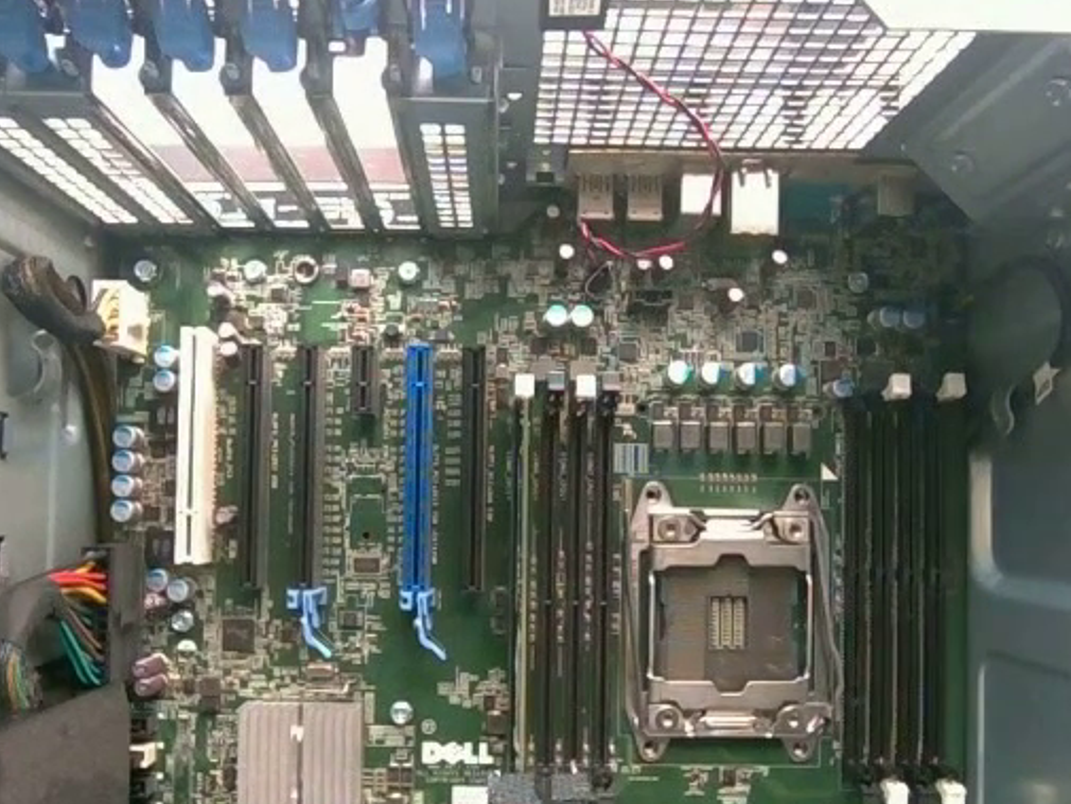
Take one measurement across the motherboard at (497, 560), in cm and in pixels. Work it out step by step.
True size ≈ 30.6 cm
Opposite edges: (148, 562), (962, 558)
Size in the image = √((962 - 148)² + (562 - 558)²) = 814 px
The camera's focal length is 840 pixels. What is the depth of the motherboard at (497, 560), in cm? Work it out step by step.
Depth = focal length · true size / size in the image = 840 · 30.6 / 814 = 31.6 cm
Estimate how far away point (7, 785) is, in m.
0.216
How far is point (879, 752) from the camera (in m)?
0.306
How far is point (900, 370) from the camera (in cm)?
31.6
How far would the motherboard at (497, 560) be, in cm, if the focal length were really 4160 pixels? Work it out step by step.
Depth = focal length · true size / size in the image = 4160 · 30.6 / 814 = 156.4 cm
